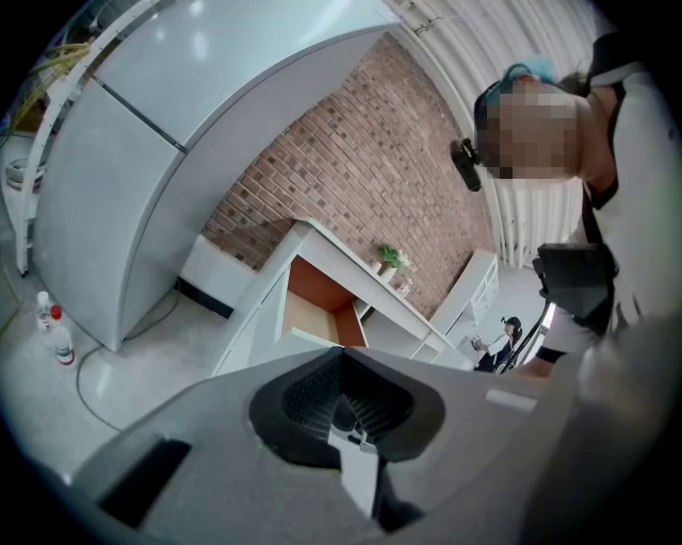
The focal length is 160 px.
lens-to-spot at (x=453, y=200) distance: 138.0 centimetres
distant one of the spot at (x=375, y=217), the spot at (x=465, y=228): the spot at (x=465, y=228)
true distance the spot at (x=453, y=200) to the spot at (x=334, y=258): 161.9 centimetres
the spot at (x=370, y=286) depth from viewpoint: 53.5 centimetres
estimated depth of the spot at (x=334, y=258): 45.5 centimetres
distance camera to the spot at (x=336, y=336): 56.8 centimetres
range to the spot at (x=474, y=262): 169.3 centimetres
